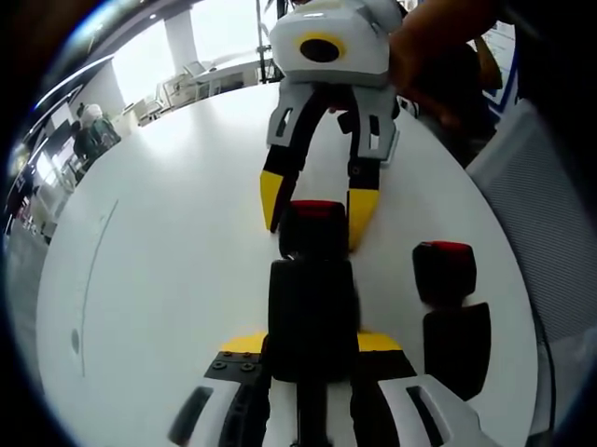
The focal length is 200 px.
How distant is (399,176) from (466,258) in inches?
5.01

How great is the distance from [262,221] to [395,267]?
0.12 meters

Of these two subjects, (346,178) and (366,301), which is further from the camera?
(346,178)

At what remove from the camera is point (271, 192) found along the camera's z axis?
0.15 metres

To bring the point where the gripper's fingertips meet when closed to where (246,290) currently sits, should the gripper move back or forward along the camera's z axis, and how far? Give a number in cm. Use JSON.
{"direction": "forward", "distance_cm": 3.0}

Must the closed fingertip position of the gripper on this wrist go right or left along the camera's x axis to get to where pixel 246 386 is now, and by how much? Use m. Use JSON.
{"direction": "left", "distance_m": 0.027}

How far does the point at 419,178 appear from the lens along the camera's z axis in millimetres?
205

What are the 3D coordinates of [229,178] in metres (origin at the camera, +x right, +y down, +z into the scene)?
(-0.096, -0.072, 0.216)

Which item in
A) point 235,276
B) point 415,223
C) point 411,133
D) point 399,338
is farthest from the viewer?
point 411,133

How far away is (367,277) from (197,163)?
0.883 ft

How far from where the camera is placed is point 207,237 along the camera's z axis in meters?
0.17

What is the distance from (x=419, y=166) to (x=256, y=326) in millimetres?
256

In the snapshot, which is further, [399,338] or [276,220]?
[276,220]

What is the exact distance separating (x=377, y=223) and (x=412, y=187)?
0.07 metres

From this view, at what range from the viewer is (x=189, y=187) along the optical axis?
21.4cm

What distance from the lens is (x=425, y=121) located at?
25.20 inches

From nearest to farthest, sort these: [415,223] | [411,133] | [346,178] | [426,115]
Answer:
[415,223] < [346,178] < [411,133] < [426,115]

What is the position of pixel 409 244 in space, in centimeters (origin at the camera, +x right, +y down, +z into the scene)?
(8.9, 0.6, 16.0)

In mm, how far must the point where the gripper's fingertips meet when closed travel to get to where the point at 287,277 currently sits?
38

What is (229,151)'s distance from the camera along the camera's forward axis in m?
0.25

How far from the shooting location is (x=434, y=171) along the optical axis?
214 mm

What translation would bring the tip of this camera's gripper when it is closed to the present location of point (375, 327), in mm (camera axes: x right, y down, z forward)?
(44, 6, 11)

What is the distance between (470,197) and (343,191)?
174 mm

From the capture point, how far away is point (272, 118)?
14.0 centimetres

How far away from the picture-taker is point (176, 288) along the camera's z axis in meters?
0.15

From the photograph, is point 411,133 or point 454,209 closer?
point 454,209

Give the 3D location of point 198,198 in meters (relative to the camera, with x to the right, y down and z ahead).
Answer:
(-0.129, -0.046, 0.201)
